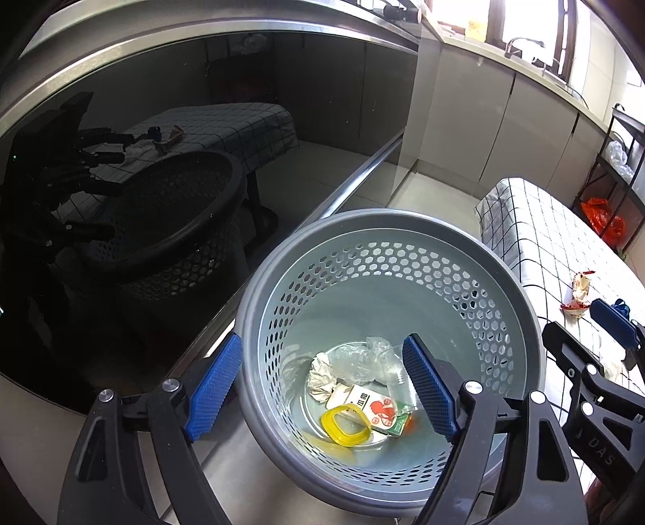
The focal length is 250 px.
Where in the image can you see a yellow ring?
[344,424]

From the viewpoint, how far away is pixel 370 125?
0.41m

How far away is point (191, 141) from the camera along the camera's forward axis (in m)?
0.14

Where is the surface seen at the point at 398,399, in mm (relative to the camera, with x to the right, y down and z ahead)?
(114, 206, 320)

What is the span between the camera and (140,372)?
0.561ft

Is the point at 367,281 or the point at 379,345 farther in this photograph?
the point at 379,345

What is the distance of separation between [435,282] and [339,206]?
0.760 feet

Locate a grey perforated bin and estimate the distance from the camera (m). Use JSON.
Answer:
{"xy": [403, 226], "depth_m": 0.250}

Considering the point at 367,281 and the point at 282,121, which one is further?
the point at 367,281

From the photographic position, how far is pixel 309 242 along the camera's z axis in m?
0.22

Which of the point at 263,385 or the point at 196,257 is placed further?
the point at 196,257

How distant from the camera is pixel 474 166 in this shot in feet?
3.30

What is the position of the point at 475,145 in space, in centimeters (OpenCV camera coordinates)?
(73.3, -57.1, 93.5)

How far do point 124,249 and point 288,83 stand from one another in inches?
7.82

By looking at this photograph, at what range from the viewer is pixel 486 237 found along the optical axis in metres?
0.43

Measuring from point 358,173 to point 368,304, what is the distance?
270mm

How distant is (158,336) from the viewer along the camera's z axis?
0.610 ft

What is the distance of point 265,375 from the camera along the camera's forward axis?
0.539 ft

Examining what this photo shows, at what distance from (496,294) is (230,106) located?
0.30m
